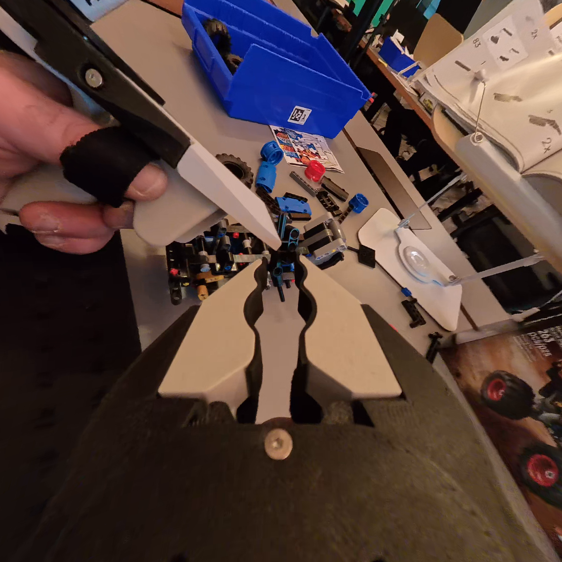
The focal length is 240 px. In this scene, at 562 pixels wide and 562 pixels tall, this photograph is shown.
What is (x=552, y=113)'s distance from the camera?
0.259 m

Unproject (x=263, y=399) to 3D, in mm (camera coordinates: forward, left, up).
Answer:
(206, 15, -103)

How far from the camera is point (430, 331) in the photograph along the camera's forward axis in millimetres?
361

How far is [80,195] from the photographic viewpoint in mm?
132

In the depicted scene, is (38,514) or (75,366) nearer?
(38,514)

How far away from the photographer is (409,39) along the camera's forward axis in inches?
72.39

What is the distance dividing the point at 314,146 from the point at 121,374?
1.633ft

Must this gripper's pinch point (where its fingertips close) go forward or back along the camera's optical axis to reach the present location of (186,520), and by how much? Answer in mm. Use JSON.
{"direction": "back", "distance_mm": 113}

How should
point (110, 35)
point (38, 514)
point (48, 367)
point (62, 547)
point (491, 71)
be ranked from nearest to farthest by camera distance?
point (62, 547)
point (38, 514)
point (48, 367)
point (491, 71)
point (110, 35)

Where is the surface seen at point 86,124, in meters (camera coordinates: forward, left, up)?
(0.101, 0.083, 0.067)

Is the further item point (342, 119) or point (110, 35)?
point (342, 119)

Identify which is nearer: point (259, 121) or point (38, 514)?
point (38, 514)

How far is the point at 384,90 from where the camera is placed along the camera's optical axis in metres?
2.015

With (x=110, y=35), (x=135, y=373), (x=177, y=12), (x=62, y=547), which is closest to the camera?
(x=62, y=547)

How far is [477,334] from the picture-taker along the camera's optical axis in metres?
0.324

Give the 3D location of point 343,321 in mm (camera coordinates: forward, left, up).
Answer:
(86, -23, -15)

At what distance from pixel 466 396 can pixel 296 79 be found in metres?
0.528

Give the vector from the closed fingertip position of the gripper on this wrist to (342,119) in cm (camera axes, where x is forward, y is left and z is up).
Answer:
(33.8, -12.8, 32.2)

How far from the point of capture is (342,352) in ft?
0.244

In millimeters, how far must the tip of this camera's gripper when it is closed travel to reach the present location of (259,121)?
378

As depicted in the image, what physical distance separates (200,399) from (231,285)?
5.1 cm

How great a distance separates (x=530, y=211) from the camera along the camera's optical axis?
27.1cm

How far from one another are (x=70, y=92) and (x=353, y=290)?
312 mm

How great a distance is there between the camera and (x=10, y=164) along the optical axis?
0.358 feet

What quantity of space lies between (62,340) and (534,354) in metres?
0.436

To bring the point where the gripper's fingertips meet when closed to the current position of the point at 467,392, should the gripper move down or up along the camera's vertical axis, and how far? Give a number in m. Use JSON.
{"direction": "down", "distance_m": 0.167}

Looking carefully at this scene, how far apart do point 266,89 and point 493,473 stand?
0.468m
